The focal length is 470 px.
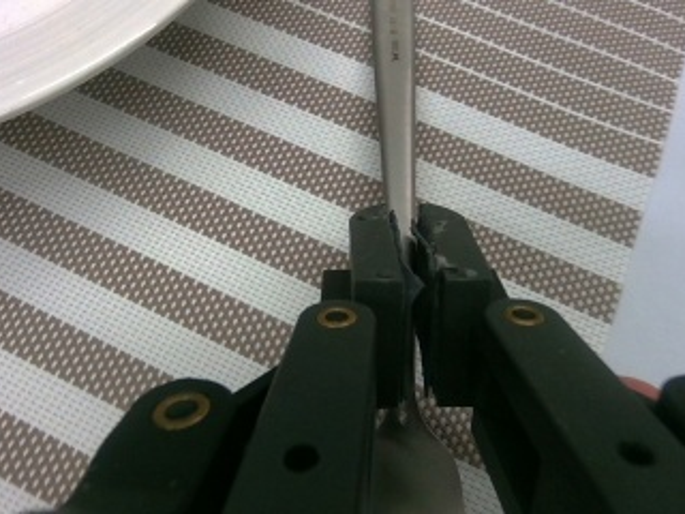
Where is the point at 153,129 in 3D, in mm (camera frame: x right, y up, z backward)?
(-53, 36, -133)

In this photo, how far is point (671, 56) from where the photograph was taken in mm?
140

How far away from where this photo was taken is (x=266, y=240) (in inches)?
4.79

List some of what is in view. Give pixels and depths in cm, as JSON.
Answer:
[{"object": "metal utensil", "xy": [394, 110], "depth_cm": 12.0}]

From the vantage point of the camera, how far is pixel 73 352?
11.3 centimetres

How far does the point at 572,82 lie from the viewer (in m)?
0.138

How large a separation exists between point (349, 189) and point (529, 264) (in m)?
0.052

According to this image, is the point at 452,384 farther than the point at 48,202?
No

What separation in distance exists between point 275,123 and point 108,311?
0.066m

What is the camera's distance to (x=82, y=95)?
136 mm

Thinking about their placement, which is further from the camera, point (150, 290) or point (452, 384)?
point (150, 290)

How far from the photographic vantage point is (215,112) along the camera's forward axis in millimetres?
134

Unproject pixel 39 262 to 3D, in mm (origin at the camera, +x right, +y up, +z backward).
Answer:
(-76, -1, -121)

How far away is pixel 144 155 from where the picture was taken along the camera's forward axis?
13.0 centimetres

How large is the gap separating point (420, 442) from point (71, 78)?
101mm

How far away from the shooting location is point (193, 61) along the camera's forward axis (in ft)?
0.460

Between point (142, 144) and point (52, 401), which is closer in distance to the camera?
point (52, 401)
